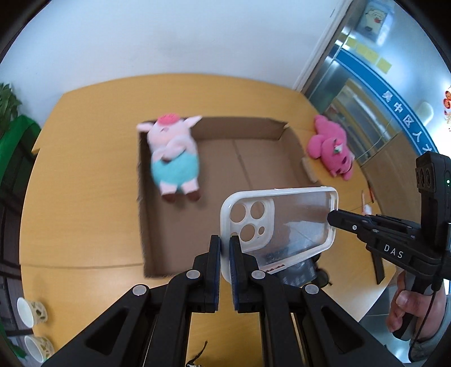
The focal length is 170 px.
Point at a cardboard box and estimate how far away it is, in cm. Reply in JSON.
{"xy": [243, 153], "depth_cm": 47.9}
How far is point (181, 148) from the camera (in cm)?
30.7
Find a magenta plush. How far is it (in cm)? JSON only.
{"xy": [327, 145], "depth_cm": 53.4}
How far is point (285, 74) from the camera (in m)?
0.784
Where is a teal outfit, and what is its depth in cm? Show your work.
Position in the image: (182, 170)
Edges: (153, 179), (199, 164)
Apparent size = √((199 - 153)² + (179 - 164)²) = 48 px
Actual size ≈ 9.1 cm
Distance from the camera = focal length × actual size / apparent size = 170 × 9.1 / 48 = 32.2 cm
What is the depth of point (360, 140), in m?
0.675
